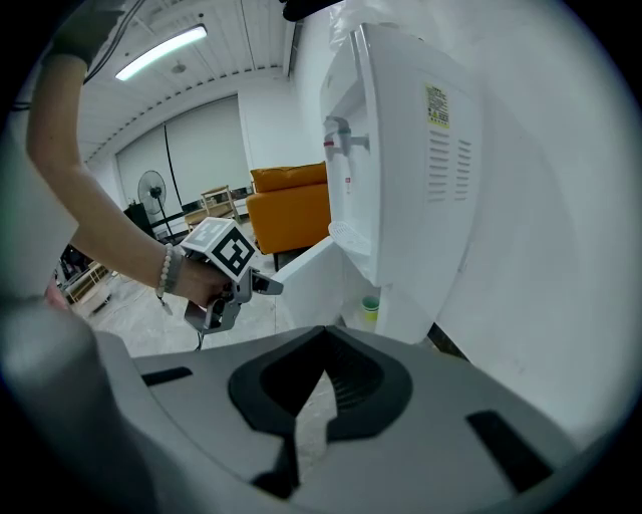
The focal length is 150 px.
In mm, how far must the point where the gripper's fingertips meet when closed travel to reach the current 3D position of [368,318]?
506

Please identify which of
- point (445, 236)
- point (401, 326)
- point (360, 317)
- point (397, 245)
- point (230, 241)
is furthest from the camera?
point (360, 317)

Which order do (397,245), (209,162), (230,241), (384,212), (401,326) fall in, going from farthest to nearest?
1. (209,162)
2. (401,326)
3. (397,245)
4. (384,212)
5. (230,241)

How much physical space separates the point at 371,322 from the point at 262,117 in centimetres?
336.9

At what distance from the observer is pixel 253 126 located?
2119mm

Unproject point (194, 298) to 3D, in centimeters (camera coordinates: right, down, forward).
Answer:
(-19.0, 6.7, 17.0)

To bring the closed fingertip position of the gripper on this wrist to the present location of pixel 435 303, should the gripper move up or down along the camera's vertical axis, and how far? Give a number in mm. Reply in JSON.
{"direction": "down", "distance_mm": 102}

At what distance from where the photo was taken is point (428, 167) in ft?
0.62

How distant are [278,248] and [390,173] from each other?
0.90 metres

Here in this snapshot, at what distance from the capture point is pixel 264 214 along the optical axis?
0.86m

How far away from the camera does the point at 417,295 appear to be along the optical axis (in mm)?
329

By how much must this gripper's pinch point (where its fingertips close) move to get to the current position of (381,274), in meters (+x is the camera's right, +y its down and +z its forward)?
(0.103, -0.013, 0.152)

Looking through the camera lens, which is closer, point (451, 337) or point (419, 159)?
point (419, 159)

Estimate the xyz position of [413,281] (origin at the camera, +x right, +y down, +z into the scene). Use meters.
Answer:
(0.186, 0.064, 0.298)

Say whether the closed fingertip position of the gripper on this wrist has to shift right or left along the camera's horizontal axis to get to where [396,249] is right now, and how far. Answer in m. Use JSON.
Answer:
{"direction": "right", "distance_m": 0.124}

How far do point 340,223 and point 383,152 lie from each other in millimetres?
292

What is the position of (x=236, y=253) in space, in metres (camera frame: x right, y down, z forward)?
(-0.112, 0.002, 0.171)

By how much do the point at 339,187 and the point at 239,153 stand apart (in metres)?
3.09

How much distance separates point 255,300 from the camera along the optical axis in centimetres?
80.1

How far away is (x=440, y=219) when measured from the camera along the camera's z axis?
0.24m

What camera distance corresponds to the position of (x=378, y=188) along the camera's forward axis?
0.19 metres

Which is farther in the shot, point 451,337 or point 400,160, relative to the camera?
point 451,337

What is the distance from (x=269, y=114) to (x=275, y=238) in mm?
2727

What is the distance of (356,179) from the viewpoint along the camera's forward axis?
12.54 inches

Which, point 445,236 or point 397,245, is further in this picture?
point 445,236

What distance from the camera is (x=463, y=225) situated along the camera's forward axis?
272 mm

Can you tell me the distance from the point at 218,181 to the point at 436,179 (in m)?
3.49
